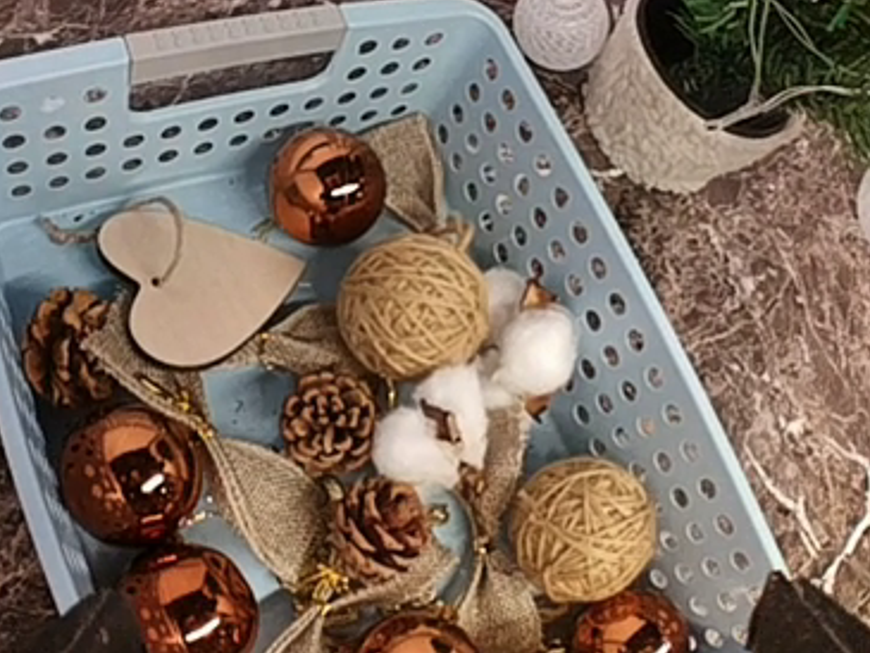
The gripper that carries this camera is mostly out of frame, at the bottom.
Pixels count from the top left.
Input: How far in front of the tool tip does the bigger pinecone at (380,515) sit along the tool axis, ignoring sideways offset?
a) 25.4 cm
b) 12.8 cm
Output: b
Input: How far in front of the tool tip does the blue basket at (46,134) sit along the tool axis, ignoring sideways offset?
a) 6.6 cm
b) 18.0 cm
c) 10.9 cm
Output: b
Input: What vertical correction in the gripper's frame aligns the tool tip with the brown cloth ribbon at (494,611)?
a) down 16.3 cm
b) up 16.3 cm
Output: a
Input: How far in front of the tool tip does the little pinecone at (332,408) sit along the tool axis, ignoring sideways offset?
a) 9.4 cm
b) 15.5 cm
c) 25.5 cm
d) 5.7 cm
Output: b
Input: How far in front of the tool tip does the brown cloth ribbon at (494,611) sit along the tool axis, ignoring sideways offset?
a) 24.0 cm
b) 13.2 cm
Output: b
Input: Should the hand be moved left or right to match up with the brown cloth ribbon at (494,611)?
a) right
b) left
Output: a
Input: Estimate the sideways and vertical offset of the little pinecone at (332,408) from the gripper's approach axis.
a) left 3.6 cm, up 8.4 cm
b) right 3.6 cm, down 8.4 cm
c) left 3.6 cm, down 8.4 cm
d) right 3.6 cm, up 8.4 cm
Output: c
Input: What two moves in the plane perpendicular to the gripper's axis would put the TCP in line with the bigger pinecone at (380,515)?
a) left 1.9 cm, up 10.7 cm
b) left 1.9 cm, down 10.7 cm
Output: b
